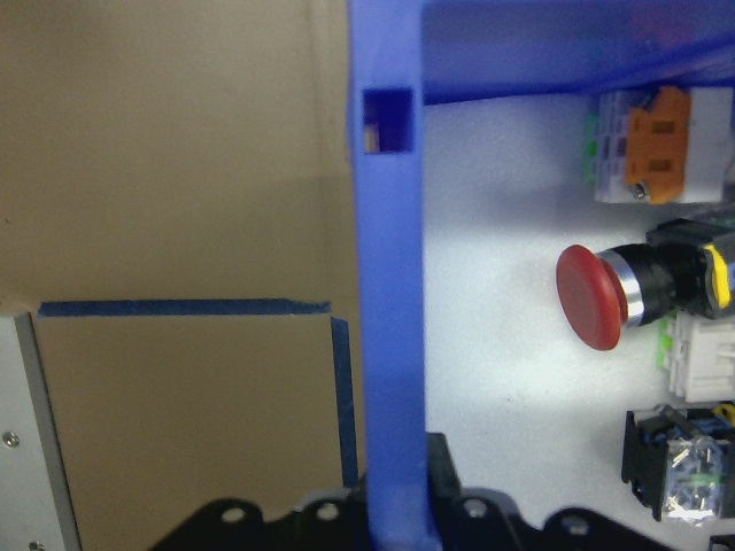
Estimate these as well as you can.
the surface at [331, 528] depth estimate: 10.8 cm
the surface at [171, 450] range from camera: 33.4 cm
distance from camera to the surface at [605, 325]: 22.9 cm
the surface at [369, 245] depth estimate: 9.3 cm
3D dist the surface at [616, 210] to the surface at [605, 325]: 6.7 cm
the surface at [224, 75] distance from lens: 27.8 cm
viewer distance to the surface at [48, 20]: 27.9 cm
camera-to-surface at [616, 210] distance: 26.3 cm
